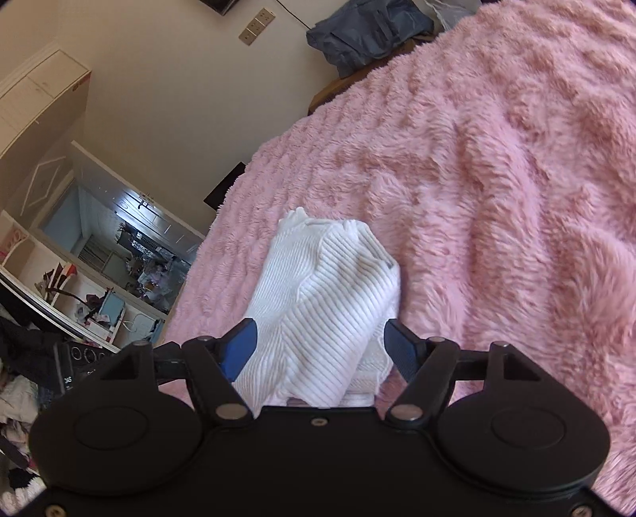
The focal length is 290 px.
what is the distance from camera to pixel 112,173 minus the distance to pixel 189,41
Roughly is fine.
Answer: 92 cm
is pixel 486,227 closer than 10 cm to the camera
Answer: No
How far back from the lens is pixel 299,172? Roughly is fine.
Answer: 56 cm
Work out how far pixel 540,218 is from the camera's viewpoint. Roughly is fine.
Answer: 16 cm
Tell me the distance from the viewpoint to pixel 254,140. Roughly is fine.
Answer: 195 cm
how far away is pixel 254,140 from pixel 191,305
Roughly is fine.
Answer: 163 cm
Determine the distance from pixel 112,173 to pixel 486,227. Roughly is fine.
Answer: 309 cm
distance camera pixel 191,305
Roughly is fine.
Answer: 62 cm
